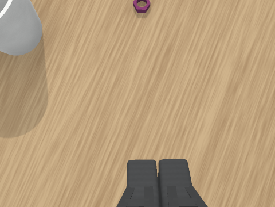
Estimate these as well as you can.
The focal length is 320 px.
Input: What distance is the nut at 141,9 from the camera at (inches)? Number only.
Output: 13.2
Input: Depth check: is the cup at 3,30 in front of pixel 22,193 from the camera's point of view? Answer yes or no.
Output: yes
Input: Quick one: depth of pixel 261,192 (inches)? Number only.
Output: 12.4
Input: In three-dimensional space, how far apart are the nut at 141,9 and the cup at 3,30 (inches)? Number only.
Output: 5.6
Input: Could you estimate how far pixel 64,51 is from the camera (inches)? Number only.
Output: 13.3
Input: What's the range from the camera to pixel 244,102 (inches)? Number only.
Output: 12.9
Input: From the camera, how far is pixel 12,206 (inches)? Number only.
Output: 12.6
